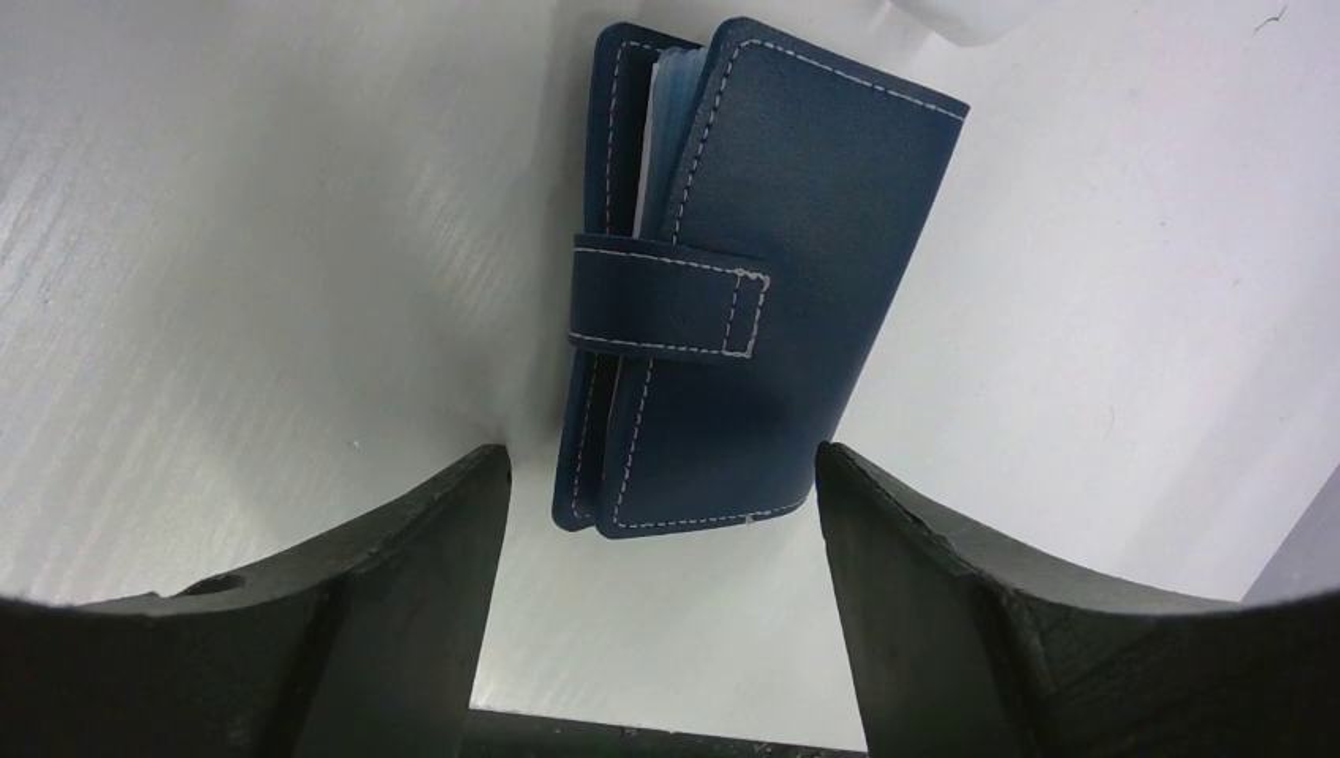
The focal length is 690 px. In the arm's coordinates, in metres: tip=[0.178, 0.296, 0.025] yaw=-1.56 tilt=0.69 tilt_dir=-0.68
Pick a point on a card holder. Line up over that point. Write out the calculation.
Card holder: pixel (727, 308)
Spot straight below the gripper: (659, 458)
Gap right in the picture ~ 0.011 m
Gap up in the picture ~ 0.034 m
Picture right, in the arm's axes = (cos(yaw), sin(yaw)) = (cos(-1.56), sin(-1.56)) = (0.011, -1.000)
Picture up, in the arm's axes = (-sin(yaw), cos(yaw)) = (1.000, 0.011)
Move = gap right * picture right + gap up * picture up = 0.011 * (0.011, -1.000) + 0.034 * (1.000, 0.011) = (0.034, -0.011) m
Goal = tip + move = (0.178, 0.296) + (0.034, -0.011) = (0.212, 0.285) m
Length of the move = sqrt(0.034**2 + (-0.011)**2) = 0.036 m
Lined up to begin with (within 0.02 m)? 0.036 >= 0.02, so no
